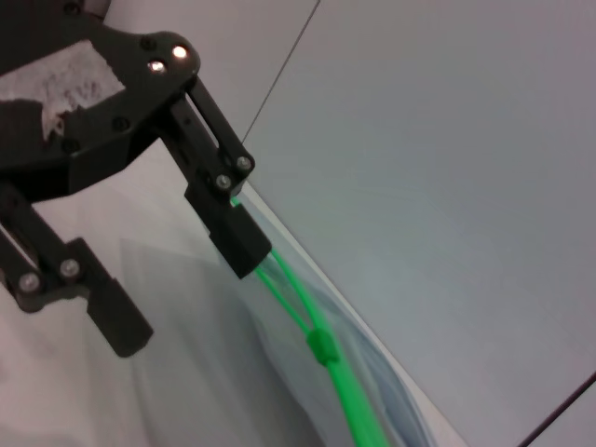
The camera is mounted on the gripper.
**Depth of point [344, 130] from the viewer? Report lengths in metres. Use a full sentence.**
From the lens, point [344, 130] is about 0.533 m away.

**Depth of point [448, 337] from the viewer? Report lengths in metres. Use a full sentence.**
From the lens, point [448, 337] is about 0.458 m away.

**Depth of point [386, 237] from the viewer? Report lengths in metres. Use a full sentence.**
From the lens, point [386, 237] is about 0.499 m away.

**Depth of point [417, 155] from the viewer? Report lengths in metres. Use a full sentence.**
From the lens, point [417, 155] is about 0.482 m away.

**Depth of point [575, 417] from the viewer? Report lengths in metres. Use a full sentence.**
From the lens, point [575, 417] is about 0.395 m away.

